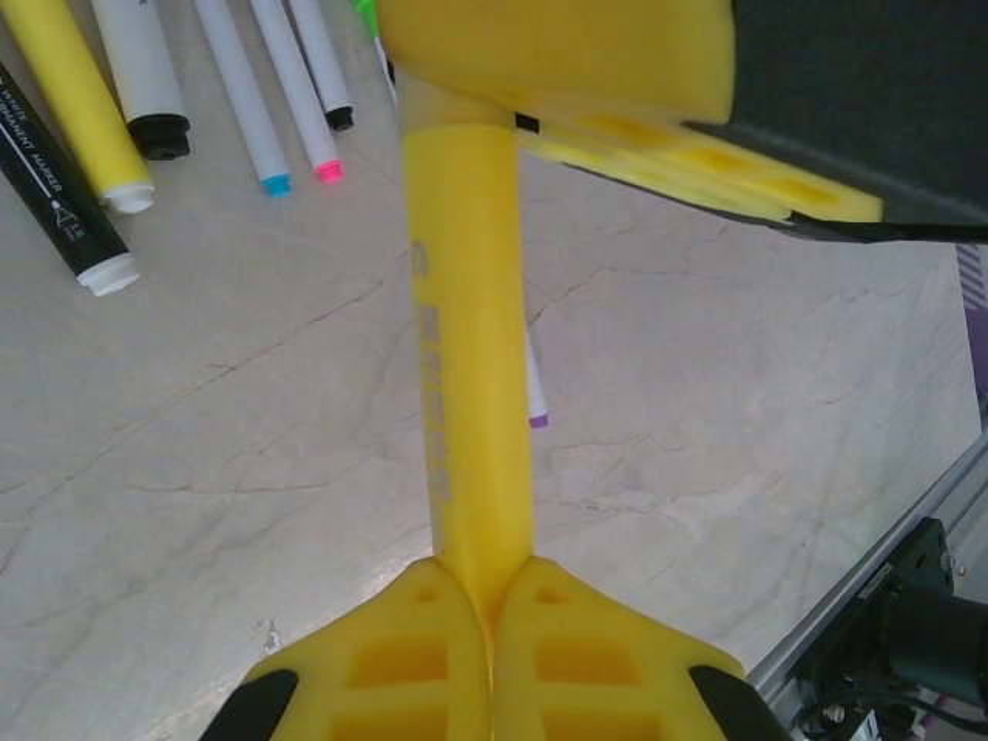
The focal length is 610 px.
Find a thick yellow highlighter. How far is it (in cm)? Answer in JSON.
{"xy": [111, 150], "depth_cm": 16.5}
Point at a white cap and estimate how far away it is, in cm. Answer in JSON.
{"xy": [115, 274], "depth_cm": 16.8}
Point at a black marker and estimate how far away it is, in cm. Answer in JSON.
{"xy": [50, 184], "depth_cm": 15.7}
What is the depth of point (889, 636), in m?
0.397
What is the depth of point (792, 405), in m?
0.368
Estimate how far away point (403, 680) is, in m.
0.071
